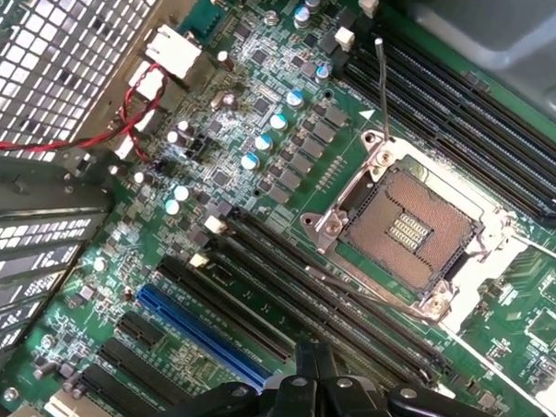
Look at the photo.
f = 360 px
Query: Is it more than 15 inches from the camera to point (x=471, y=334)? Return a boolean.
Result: false
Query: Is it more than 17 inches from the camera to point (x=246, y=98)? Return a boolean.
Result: false
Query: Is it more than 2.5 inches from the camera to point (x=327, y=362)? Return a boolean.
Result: true
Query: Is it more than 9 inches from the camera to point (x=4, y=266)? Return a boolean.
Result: false
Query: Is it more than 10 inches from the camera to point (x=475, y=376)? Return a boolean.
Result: false
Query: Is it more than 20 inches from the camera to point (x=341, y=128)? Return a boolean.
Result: false
